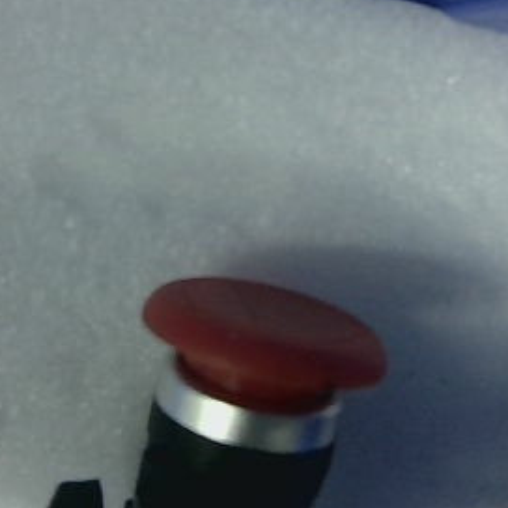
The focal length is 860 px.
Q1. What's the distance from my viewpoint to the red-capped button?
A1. roughly 5.2 inches

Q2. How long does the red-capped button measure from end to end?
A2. roughly 1.5 inches

